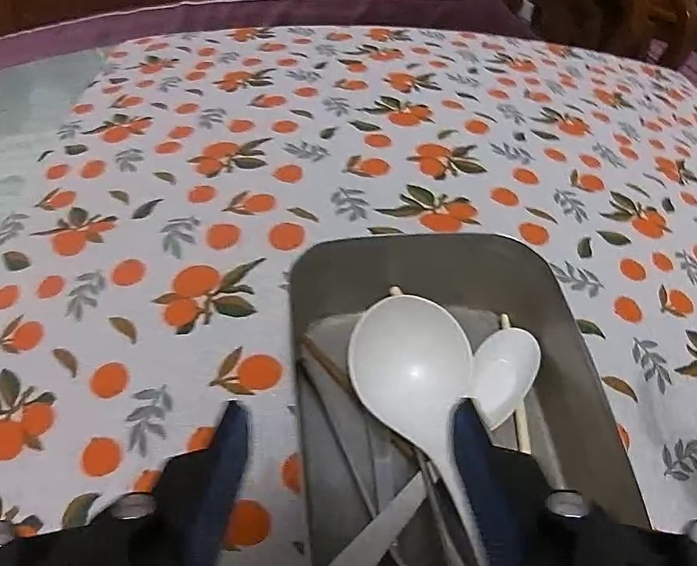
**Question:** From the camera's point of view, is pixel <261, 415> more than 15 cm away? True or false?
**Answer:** true

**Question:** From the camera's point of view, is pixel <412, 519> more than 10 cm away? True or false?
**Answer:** true

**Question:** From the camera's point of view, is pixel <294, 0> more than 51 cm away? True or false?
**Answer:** true

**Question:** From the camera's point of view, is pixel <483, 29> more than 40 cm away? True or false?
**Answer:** true

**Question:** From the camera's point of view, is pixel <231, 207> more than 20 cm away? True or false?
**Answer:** true

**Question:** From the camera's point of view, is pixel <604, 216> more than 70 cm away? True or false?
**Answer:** false

